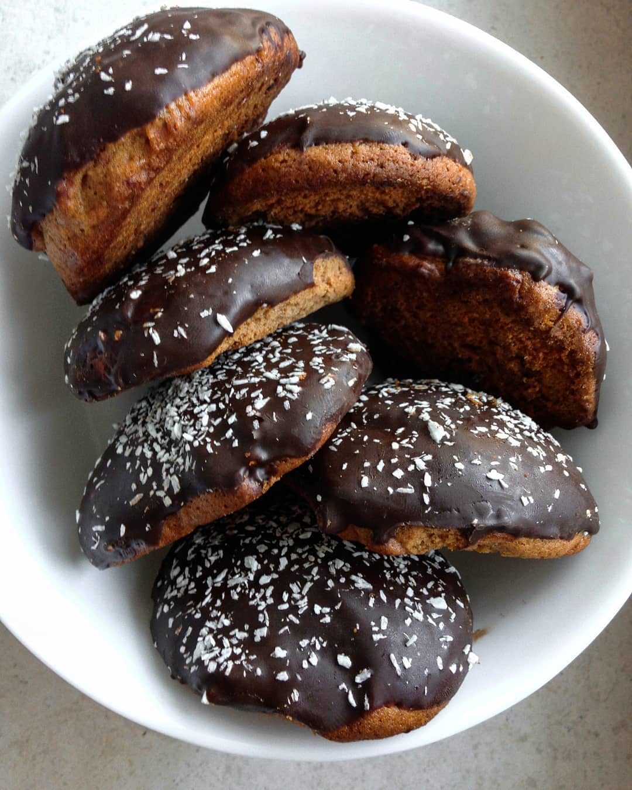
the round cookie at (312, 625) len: 73 mm
